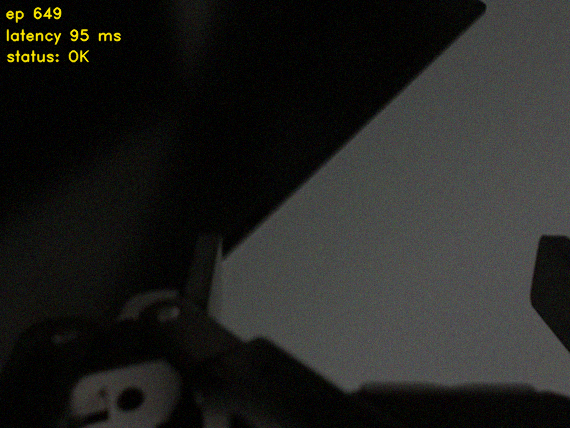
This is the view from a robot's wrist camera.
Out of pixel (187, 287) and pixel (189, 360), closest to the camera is pixel (189, 360).
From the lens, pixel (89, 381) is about 4.1 inches away.
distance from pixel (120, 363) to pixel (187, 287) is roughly 0.9 inches
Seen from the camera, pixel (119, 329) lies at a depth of 4.6 inches.
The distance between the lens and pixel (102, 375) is 4.3 inches.
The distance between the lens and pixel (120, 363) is 4.4 inches.
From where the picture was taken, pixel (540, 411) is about 3.7 inches away.
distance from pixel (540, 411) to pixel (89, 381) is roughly 3.0 inches
